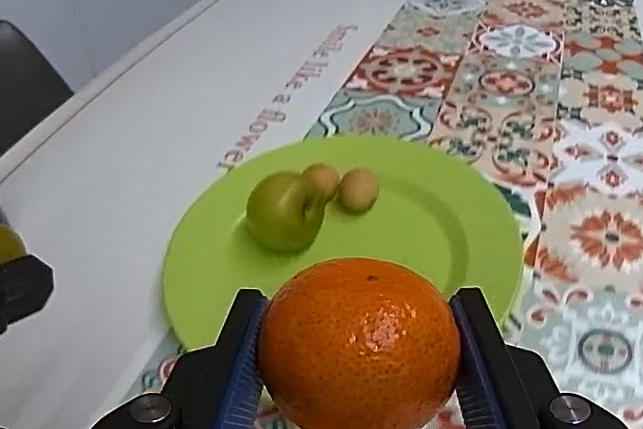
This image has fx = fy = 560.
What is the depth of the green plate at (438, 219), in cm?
35.6
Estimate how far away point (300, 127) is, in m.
0.478
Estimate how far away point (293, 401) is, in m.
0.099
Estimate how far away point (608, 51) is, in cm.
55.2
